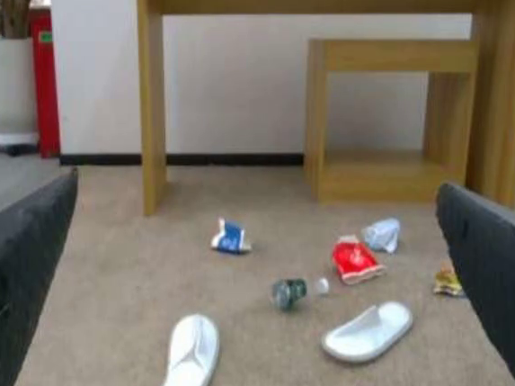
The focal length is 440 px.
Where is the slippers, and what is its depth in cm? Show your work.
Pixel: (189, 362)
Edges: (167, 358), (215, 368)
Apparent size = √((215 - 167)² + (368 - 358)²) = 49 px
True size ≈ 10.3 cm
Distance from the camera = focal length × true size / apparent size = 440 × 10.3 / 49 = 92.5 cm
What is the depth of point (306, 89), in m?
2.00
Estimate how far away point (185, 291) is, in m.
1.18
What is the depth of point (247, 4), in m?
1.79
